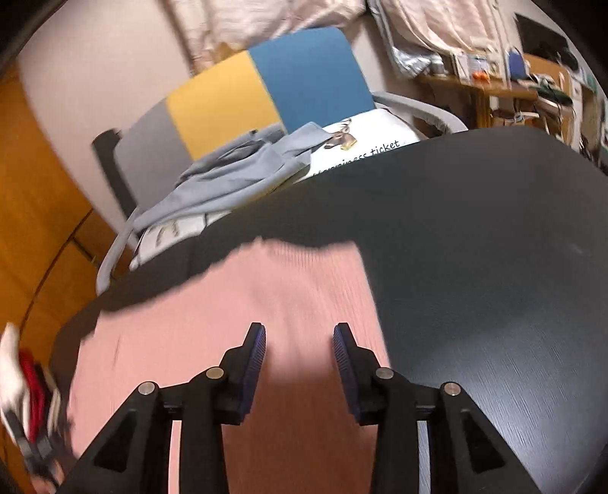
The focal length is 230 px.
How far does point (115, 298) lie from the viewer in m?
0.400

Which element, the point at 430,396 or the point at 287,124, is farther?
the point at 287,124

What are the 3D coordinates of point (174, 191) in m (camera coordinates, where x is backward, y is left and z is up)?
(-0.734, 0.448, 0.260)

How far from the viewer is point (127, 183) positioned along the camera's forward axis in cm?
82.3

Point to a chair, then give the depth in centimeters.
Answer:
[266, 87], 66.8 centimeters

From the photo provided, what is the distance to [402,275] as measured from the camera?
0.655 feet

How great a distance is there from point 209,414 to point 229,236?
31.9 centimetres

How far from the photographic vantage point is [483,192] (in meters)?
0.216

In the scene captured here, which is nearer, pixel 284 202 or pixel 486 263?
pixel 486 263

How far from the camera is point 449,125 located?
1.311ft

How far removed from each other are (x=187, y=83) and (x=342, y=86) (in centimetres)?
60.2

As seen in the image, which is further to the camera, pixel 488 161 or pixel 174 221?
pixel 174 221

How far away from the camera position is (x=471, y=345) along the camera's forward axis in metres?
0.134

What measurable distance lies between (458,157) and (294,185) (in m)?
0.280

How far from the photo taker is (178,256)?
38.4cm

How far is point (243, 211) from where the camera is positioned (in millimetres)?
388

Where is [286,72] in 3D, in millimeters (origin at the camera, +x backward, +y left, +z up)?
(-639, 45, 691)

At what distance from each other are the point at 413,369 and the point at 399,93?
1.256m
